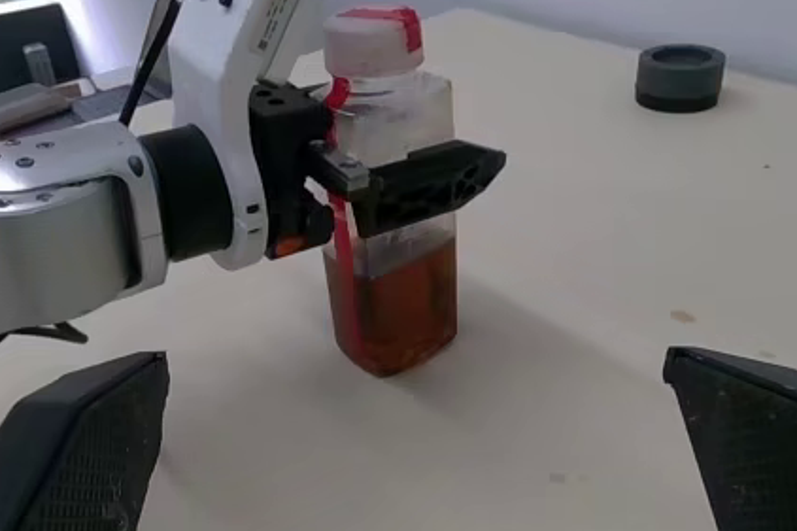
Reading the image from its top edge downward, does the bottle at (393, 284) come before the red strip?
no
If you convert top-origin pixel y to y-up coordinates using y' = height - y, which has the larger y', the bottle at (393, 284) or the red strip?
the red strip
